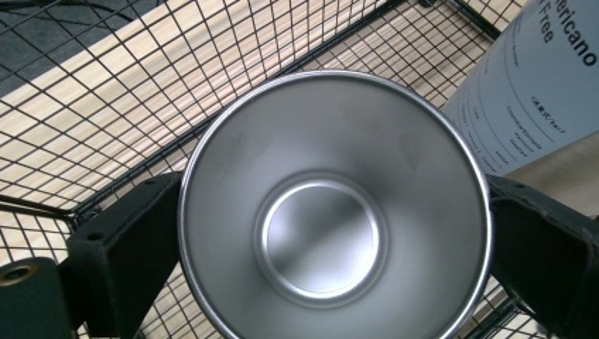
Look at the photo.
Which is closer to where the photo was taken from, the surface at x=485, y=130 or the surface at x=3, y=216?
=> surface at x=485, y=130
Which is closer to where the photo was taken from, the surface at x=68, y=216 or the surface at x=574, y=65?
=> surface at x=574, y=65
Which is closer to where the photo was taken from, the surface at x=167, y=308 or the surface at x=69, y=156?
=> surface at x=167, y=308
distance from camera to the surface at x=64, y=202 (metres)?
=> 0.193
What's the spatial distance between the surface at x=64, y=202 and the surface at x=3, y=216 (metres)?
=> 0.050
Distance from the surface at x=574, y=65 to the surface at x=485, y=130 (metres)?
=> 0.043
